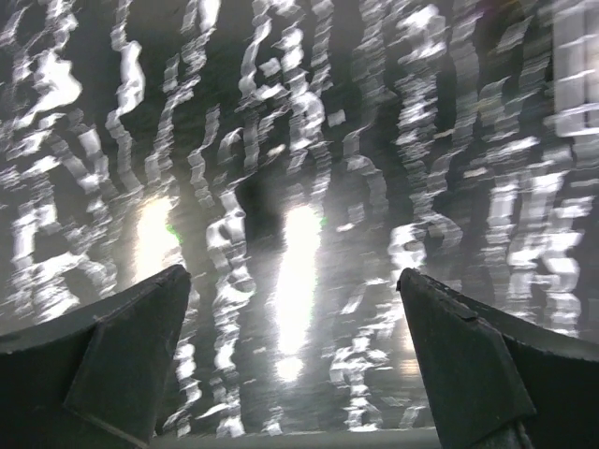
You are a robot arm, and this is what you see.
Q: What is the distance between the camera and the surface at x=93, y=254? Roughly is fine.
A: Approx. 0.29 m
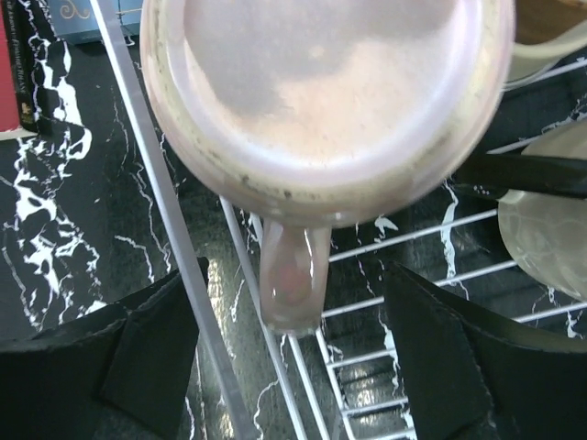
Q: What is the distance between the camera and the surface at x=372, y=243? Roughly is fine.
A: Approx. 0.21 m
